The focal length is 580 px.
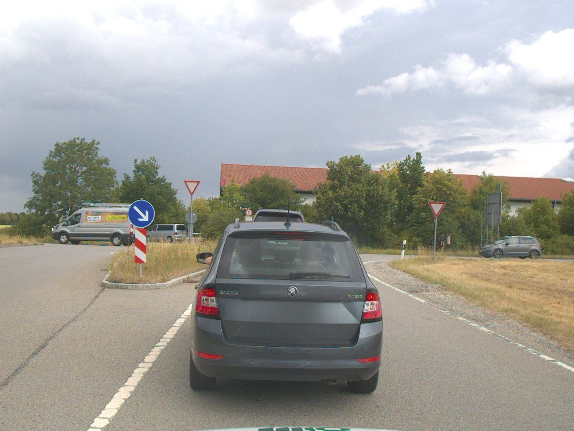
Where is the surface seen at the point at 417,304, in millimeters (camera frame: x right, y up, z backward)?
(2597, -1686, -11613)

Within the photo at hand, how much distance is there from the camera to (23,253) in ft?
73.4

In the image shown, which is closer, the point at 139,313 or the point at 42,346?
the point at 42,346

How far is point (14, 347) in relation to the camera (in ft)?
21.3

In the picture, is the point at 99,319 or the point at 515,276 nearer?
the point at 99,319

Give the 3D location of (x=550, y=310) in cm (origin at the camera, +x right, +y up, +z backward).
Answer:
(540, -186, -1203)

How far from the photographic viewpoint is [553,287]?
17.0m

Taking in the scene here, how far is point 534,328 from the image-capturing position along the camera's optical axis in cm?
925

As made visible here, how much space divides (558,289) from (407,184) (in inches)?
1756

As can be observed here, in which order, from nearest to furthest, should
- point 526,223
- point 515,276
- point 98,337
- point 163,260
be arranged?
1. point 98,337
2. point 163,260
3. point 515,276
4. point 526,223

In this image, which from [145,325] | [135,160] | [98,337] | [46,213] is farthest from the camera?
[135,160]

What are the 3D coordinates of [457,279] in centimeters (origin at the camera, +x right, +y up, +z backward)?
(544, -194, -1863)

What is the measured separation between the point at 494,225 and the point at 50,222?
39270mm

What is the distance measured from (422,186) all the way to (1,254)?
45593mm

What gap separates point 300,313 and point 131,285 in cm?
884

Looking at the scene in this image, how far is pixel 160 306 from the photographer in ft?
32.2

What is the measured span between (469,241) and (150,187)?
112 ft

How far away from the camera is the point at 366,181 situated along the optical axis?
5254 cm

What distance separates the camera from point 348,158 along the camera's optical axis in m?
52.9

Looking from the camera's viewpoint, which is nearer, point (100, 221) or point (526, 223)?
point (100, 221)

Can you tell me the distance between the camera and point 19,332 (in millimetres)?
7395

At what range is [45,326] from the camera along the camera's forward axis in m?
7.77

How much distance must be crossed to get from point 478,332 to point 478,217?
4651 centimetres
